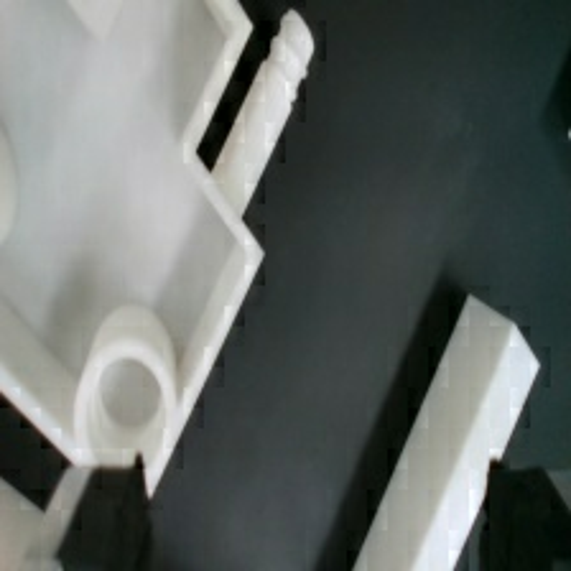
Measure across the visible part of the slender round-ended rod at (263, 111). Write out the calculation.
Real span ≈ 1.6 cm
Opposite edges: (243, 102), (284, 121)
Span in pixels = √((284 - 243)² + (121 - 102)²) = 45 px
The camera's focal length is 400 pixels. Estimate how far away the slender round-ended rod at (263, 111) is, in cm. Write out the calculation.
Distance from the camera = focal length × real span / span in pixels = 400 × 1.6 / 45 = 14.2 cm
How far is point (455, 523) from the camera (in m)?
0.18
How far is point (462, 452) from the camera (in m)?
0.18
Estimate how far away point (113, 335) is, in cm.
14.2
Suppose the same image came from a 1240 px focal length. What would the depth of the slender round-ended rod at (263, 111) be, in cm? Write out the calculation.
Distance from the camera = focal length × real span / span in pixels = 1240 × 1.6 / 45 = 44.1 cm
